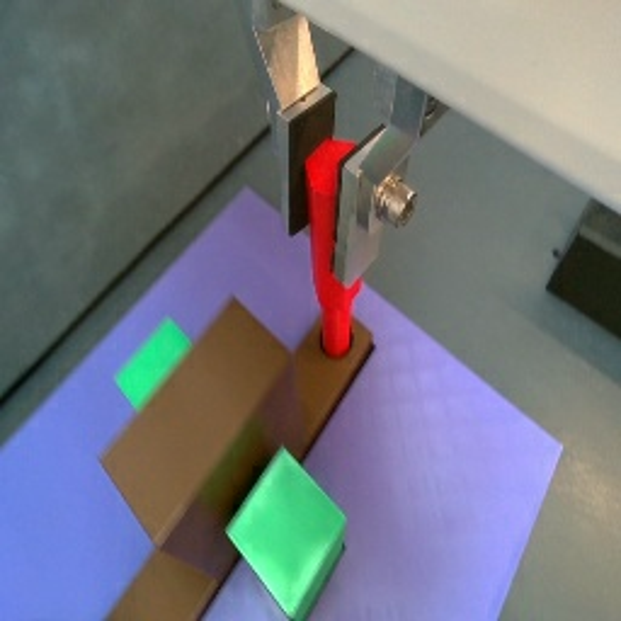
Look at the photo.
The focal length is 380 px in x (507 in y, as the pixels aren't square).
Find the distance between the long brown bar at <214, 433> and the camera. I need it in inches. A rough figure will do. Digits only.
5

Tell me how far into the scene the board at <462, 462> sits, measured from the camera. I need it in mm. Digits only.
189

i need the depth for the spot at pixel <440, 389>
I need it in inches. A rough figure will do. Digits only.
8

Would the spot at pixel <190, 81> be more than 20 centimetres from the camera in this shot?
Yes

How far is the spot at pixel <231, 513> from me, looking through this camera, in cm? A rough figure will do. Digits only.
14

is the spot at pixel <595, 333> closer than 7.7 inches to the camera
No

